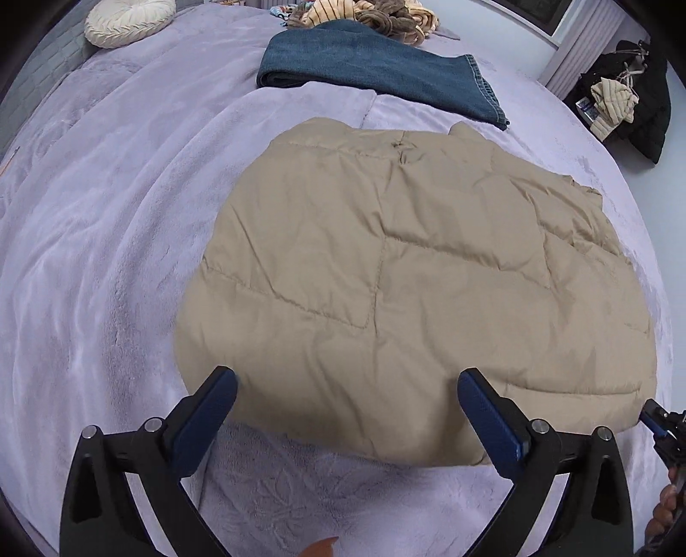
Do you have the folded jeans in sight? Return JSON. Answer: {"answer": true}
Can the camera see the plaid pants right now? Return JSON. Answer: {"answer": false}
